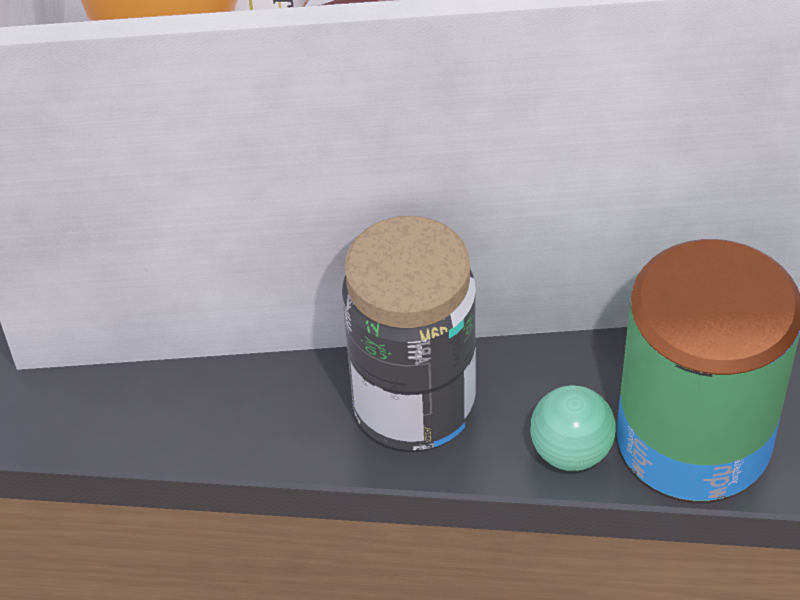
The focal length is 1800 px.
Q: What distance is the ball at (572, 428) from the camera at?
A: 825 mm
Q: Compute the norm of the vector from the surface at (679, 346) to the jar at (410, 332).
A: 117 mm
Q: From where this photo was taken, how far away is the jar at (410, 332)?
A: 788 mm
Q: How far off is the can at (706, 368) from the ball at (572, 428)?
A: 90 mm
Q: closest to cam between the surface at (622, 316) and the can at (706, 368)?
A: the can at (706, 368)
